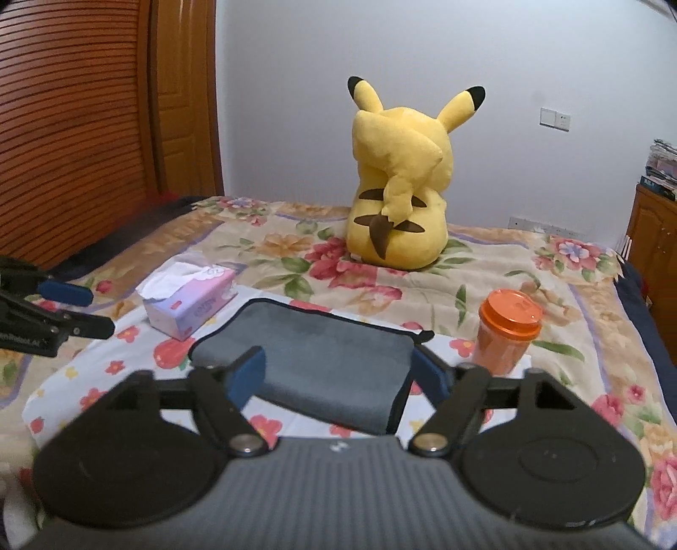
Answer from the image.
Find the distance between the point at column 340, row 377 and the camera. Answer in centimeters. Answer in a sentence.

Judging by eye, the point at column 340, row 377 is 38.5 centimetres from the camera.

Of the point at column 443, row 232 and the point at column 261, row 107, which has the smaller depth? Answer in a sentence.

Of the two, the point at column 443, row 232 and the point at column 261, row 107, the one nearest the camera is the point at column 443, row 232.

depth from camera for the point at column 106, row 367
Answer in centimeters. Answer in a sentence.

Judging by eye, the point at column 106, row 367 is 37.7 centimetres from the camera.

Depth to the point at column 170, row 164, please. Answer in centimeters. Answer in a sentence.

The z-distance from the camera to the point at column 170, row 164 is 149.1 centimetres.

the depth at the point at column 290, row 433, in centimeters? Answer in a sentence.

The point at column 290, row 433 is at a depth of 32.7 centimetres.

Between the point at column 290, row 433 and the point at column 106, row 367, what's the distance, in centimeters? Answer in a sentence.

The segment joining the point at column 290, row 433 and the point at column 106, row 367 has a length of 31.8 centimetres.

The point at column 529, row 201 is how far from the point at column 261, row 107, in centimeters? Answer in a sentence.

Measured point to point, the point at column 261, row 107 and the point at column 529, row 201 are 161.6 centimetres apart.

